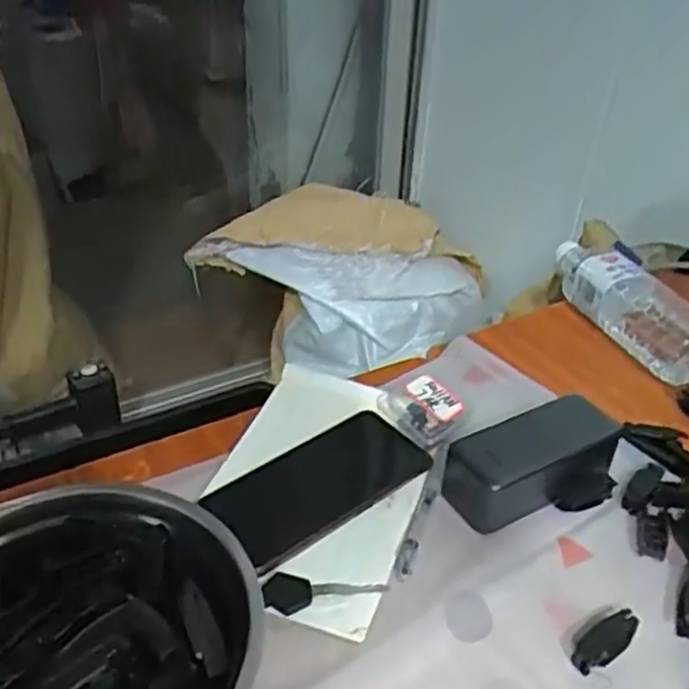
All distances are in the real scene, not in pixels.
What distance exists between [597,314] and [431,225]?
0.596m

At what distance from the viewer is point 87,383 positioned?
3.831 feet

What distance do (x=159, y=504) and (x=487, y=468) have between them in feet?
0.718

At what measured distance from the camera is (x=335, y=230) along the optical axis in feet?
3.917

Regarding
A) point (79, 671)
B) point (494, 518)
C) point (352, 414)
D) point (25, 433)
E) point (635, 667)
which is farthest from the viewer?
point (25, 433)

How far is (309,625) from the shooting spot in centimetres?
44.7

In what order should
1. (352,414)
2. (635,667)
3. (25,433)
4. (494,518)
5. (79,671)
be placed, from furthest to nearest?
(25,433) > (352,414) > (494,518) > (635,667) > (79,671)

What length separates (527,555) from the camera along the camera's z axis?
1.618ft

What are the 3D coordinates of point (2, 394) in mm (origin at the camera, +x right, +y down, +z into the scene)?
(-602, 89, 1278)

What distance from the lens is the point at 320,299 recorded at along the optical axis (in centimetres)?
118.5

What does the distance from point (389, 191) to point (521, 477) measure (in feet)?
2.754

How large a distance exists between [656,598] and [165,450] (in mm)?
367

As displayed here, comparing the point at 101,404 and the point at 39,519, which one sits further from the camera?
the point at 101,404

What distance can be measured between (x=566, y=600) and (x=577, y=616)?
0.013 metres

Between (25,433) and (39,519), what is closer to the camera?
(39,519)

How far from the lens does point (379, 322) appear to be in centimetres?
118.3

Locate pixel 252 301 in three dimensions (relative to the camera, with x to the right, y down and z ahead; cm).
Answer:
(-16.9, -7.9, 133.5)

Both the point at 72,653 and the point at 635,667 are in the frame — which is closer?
the point at 72,653

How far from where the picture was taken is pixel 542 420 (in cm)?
53.7

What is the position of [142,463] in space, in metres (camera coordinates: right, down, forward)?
(-0.158, 0.093, 0.568)

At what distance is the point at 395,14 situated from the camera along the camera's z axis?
3.612ft

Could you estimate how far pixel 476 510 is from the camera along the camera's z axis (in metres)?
0.493

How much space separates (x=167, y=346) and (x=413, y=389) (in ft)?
3.557
